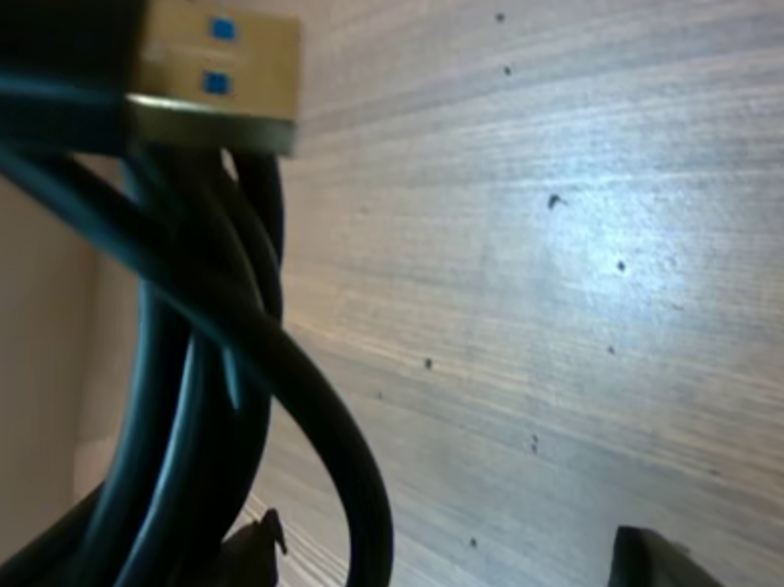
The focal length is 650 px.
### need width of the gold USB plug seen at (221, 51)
1.5 centimetres

